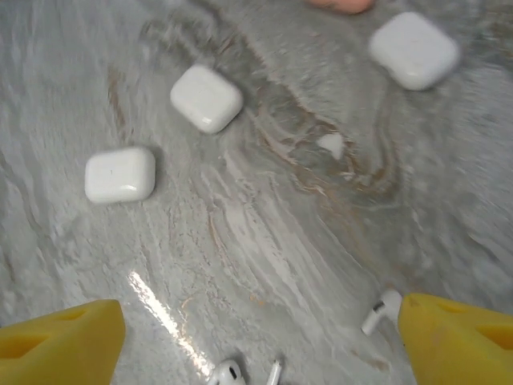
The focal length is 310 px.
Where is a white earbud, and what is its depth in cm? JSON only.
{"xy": [387, 308], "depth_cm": 18.8}
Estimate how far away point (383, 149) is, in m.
0.228
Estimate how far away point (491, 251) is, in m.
0.197
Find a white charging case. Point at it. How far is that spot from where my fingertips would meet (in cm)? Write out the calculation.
Where the fingertips would meet: pixel (261, 311), depth ≈ 9.3 cm
White charging case: pixel (120, 176), depth ≈ 24.6 cm
Forward = object depth − fingertip depth = 24.6 − 9.3 = 15.3 cm
Right of the fingertips ≈ -10.9 cm
Down from the fingertips ≈ -4.9 cm
Straight-line distance = √(forward² + right² + down²) = √(15.3² + (-10.9)² + (-4.9)²) = 19.4 cm
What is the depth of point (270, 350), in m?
0.208
